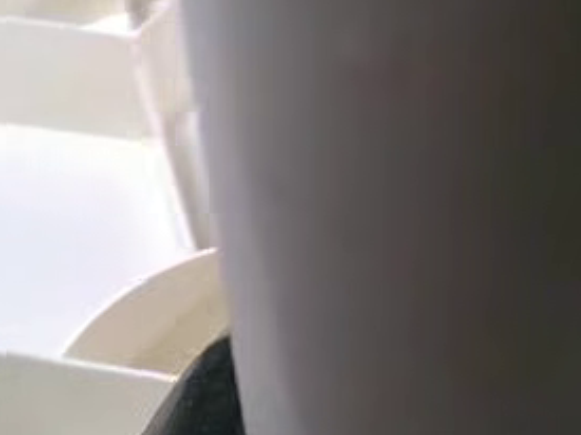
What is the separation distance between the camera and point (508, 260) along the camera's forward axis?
48 millimetres

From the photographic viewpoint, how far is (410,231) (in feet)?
0.162

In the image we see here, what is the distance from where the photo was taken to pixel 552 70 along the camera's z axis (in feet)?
0.138

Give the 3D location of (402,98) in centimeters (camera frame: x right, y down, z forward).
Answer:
(0.6, -0.6, 4.6)

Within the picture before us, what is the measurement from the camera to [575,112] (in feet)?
0.140

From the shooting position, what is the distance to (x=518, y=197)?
0.046 meters

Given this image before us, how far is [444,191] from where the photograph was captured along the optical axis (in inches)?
1.87

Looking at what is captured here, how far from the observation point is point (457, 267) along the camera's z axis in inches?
1.94

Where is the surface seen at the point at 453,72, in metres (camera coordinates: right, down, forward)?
(0.008, -0.008, 0.044)

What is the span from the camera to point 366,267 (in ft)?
0.170

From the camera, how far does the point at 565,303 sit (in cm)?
4.8

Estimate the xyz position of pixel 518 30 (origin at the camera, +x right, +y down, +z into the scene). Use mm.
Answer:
(11, -9, 42)
